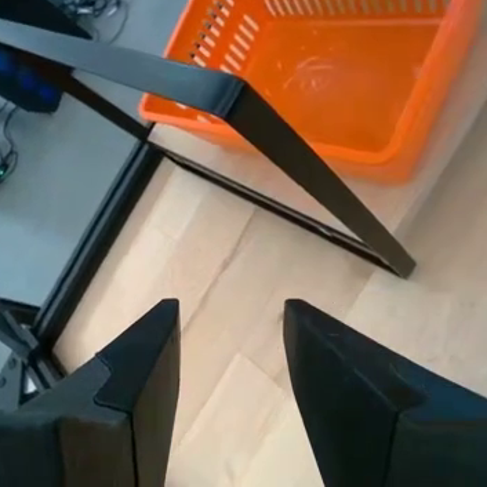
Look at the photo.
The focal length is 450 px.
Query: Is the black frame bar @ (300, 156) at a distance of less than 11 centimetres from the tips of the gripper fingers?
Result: Yep.
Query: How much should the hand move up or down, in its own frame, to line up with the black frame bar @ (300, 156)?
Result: Up 3.4 centimetres.
